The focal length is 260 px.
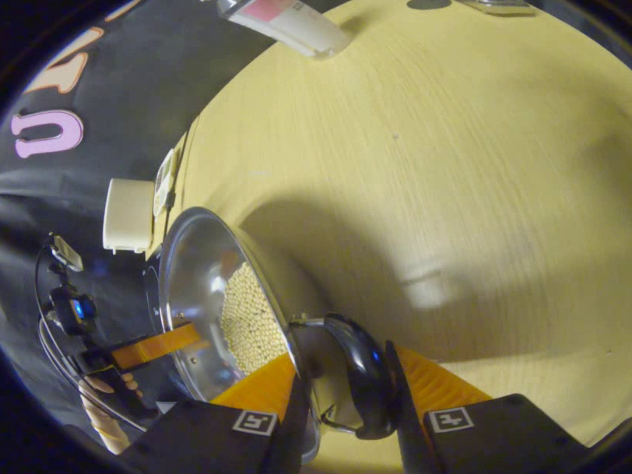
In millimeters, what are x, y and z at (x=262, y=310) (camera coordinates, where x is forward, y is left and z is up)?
(233, 54, -81)

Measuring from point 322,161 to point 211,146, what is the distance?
28.1cm

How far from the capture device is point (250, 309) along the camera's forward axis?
0.805ft

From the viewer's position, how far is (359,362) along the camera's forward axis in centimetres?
9.5

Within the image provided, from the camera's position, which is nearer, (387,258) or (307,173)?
(387,258)

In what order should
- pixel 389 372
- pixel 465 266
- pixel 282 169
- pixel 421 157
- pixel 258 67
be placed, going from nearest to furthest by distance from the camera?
1. pixel 389 372
2. pixel 465 266
3. pixel 421 157
4. pixel 282 169
5. pixel 258 67

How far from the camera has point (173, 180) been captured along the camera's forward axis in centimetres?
50.7

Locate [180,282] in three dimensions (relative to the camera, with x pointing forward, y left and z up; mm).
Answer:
(263, 163, -59)

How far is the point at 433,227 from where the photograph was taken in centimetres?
13.9

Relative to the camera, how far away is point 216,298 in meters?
0.28

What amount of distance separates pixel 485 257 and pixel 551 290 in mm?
47

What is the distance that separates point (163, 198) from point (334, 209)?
20.33 inches

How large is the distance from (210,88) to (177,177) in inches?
9.31

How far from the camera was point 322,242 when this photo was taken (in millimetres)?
198

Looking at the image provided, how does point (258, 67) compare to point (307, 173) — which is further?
point (258, 67)

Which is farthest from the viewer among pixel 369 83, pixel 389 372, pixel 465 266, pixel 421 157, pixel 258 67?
pixel 258 67

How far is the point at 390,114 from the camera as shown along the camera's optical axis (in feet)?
0.53

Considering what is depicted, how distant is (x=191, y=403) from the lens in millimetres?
65

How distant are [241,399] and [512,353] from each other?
0.15 m

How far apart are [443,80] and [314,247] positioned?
0.18m

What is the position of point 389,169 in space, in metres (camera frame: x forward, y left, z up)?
(0.162, -0.050, 0.054)

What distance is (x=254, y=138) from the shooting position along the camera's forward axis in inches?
11.26

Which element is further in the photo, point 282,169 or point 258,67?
point 258,67
